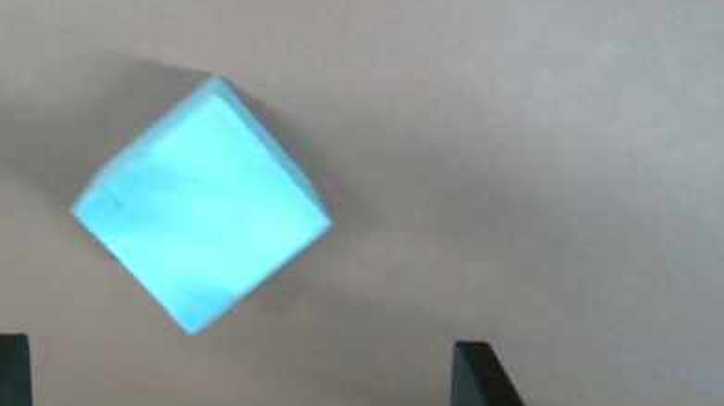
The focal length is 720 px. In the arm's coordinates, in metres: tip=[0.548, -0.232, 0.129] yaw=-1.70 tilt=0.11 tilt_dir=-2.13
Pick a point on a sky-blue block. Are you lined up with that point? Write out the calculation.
Sky-blue block: at (200, 208)
Going straight down, the gripper lands at: (234, 262)
Gap right in the picture ≈ -0.011 m
Gap up in the picture ≈ 0.019 m
Picture right, in the arm's axes = (cos(yaw), sin(yaw)) = (cos(-1.70), sin(-1.70)) = (-0.129, -0.992)
Picture up, in the arm's axes = (-sin(yaw), cos(yaw)) = (0.992, -0.129)
Move = gap right × picture right + gap up × picture up = -0.011 × (-0.129, -0.992) + 0.019 × (0.992, -0.129) = (0.020, 0.008) m
Goal = tip + move = (0.548, -0.232) + (0.020, 0.008) = (0.568, -0.224) m
Distance to move = √(0.020² + 0.008²) = 0.022 m
Lined up (within 0.02 m)? 0.022 ≥ 0.02, so no
